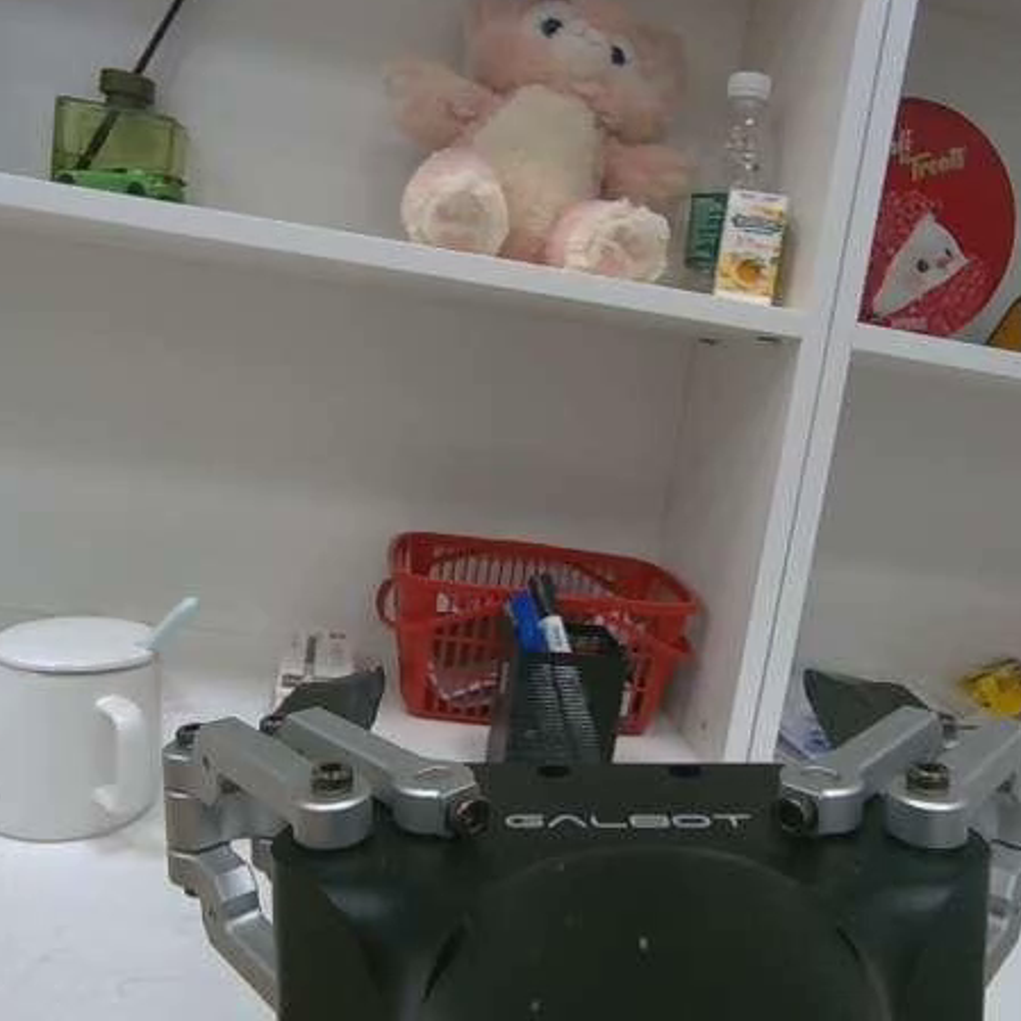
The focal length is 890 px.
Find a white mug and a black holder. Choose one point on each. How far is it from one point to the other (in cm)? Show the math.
White mug: pixel (67, 769), depth ~ 45.3 cm
Black holder: pixel (555, 703), depth ~ 55.3 cm
Difference across the image ~ 25.1 cm
Depth difference = 55.3 - 45.3 = 10.0 cm
Distance = sqrt(difference across the image**2 + depth difference**2) = sqrt(25.1**2 + 10.0**2) = 27.0 cm
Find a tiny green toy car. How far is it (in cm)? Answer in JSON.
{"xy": [126, 180], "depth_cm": 56.6}
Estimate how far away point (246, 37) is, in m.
0.743
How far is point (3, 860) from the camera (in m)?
0.435
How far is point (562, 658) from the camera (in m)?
0.551
